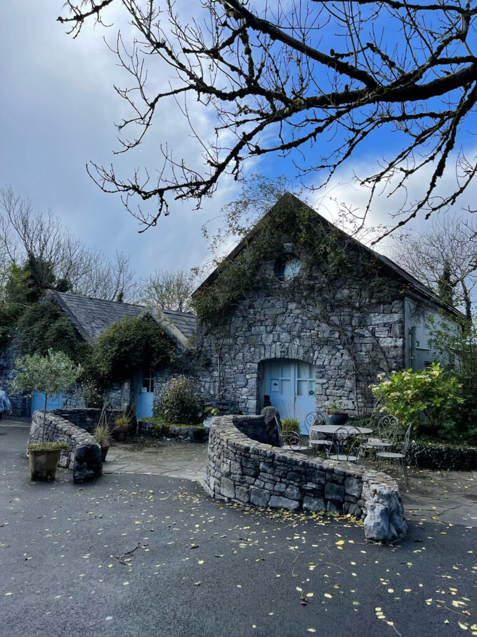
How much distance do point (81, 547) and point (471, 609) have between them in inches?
147

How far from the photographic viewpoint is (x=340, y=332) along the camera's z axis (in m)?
11.5

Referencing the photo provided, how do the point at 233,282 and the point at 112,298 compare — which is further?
the point at 112,298

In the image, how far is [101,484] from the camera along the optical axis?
7.75 meters

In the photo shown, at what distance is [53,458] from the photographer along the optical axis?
8.15m

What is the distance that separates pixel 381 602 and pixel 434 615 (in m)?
0.38

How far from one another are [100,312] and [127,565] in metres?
16.0

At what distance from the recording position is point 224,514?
19.4ft

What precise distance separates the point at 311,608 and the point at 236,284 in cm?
1028

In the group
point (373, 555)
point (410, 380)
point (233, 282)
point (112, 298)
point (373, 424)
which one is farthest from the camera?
point (112, 298)

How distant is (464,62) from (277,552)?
181 inches

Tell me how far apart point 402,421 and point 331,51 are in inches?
272

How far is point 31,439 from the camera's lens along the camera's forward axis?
10562 mm

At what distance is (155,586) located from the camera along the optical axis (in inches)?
153

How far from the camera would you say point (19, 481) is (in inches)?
320

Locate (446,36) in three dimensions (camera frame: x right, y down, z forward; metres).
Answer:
(1.65, -2.23, 3.61)

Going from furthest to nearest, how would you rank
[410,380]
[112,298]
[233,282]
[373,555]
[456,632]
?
[112,298], [233,282], [410,380], [373,555], [456,632]

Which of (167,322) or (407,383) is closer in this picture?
(407,383)

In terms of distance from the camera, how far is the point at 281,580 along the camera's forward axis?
397cm

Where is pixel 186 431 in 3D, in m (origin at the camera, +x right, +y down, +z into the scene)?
(-1.44, 3.11, 12.52)

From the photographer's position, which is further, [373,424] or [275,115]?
[373,424]

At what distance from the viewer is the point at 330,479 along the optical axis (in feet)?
18.4

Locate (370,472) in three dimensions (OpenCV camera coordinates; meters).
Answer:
(1.62, 1.88, 5.58)
